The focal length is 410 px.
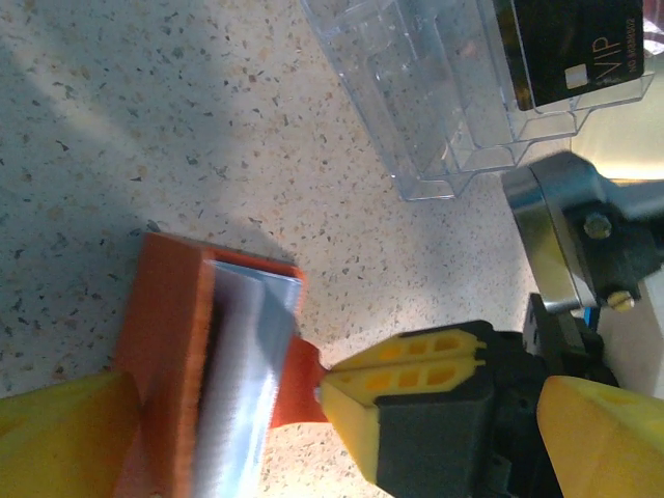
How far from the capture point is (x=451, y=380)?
0.131 meters

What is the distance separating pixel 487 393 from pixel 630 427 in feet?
0.178

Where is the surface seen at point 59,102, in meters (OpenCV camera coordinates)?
(-0.076, -0.041, 0.112)

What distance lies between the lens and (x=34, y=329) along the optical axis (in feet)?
0.375

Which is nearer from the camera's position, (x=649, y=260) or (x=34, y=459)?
(x=34, y=459)

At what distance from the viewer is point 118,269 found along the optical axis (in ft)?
0.421

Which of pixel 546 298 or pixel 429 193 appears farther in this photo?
pixel 429 193

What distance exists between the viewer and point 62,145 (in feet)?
0.373

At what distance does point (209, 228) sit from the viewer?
0.149 m

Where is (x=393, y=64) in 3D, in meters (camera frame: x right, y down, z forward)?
(0.032, -0.095, 0.209)

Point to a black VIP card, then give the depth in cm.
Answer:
(571,53), 18.6 cm

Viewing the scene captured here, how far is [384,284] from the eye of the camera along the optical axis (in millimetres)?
227

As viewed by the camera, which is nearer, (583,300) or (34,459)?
(34,459)

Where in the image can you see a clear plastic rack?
(436, 93)

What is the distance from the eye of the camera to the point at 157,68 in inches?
5.08

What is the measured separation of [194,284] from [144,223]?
0.178 ft

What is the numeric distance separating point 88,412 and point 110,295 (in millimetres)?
59

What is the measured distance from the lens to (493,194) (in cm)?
31.1

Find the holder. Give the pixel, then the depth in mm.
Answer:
(167,354), 96 mm

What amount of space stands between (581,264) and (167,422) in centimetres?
10.8
